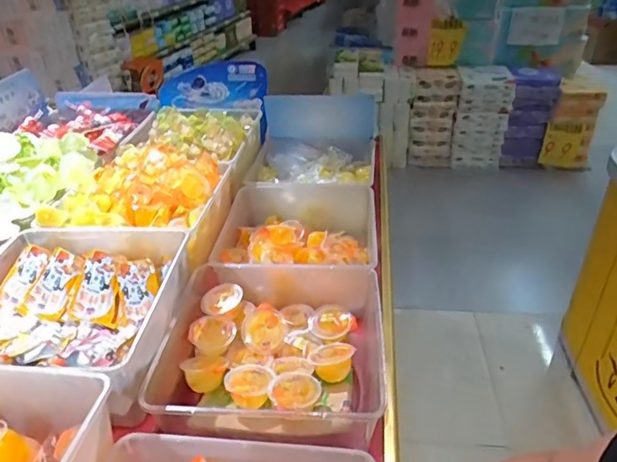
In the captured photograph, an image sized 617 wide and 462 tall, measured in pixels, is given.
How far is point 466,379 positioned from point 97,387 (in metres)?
1.465

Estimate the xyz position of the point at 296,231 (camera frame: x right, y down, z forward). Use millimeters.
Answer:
(-25, 1, 1017)

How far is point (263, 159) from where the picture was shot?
55.12 inches

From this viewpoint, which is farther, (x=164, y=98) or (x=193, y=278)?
(x=164, y=98)

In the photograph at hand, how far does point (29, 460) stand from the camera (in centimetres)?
56.7

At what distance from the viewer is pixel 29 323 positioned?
731 millimetres

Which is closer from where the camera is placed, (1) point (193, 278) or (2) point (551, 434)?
(1) point (193, 278)

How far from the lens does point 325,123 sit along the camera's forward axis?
1.373 m

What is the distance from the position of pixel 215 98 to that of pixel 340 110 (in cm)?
35.1

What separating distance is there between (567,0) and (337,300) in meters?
2.326

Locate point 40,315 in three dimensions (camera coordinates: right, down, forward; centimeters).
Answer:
(-39.2, 12.4, 73.2)

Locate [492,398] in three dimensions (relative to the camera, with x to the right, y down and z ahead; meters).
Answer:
(0.629, 0.572, 1.711)

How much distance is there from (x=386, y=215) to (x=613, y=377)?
907 millimetres

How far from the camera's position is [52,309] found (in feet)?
2.406

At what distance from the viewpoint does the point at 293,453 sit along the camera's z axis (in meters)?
0.562

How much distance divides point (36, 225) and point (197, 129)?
46.6 centimetres

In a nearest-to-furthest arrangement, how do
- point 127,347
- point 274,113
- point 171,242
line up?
point 127,347 → point 171,242 → point 274,113

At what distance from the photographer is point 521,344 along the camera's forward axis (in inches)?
73.68

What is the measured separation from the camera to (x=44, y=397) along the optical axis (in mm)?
588

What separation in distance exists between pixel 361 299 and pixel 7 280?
56.8 cm

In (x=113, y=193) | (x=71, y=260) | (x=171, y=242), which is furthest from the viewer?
(x=113, y=193)

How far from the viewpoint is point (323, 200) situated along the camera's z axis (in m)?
1.097

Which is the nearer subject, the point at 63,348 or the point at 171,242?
the point at 63,348
